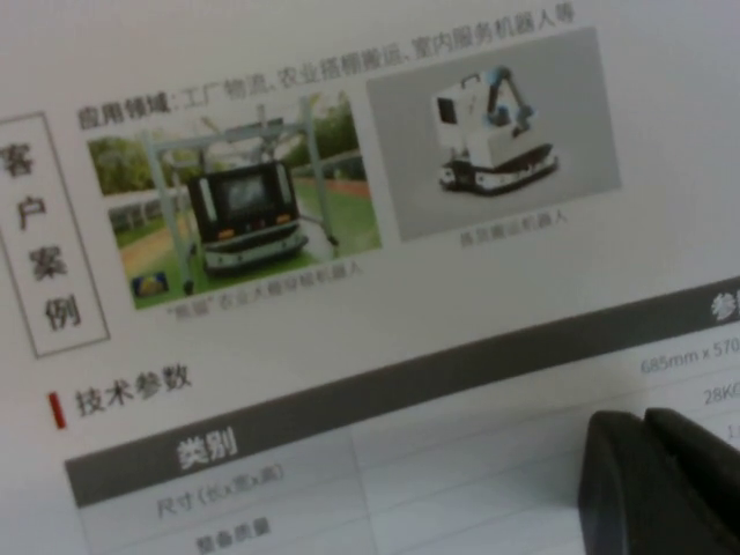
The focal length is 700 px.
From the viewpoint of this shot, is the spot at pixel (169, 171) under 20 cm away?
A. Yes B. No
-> A
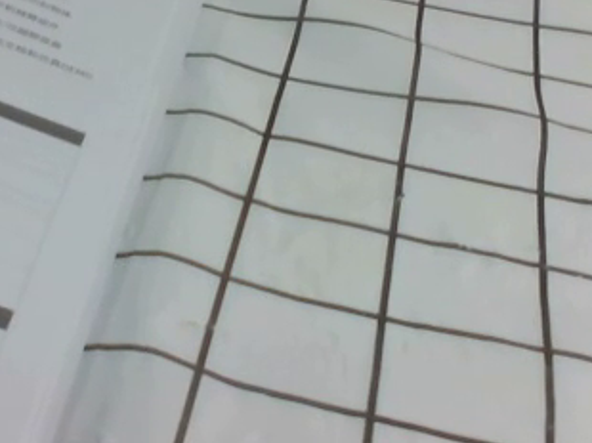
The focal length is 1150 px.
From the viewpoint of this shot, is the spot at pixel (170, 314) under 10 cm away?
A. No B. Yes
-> A
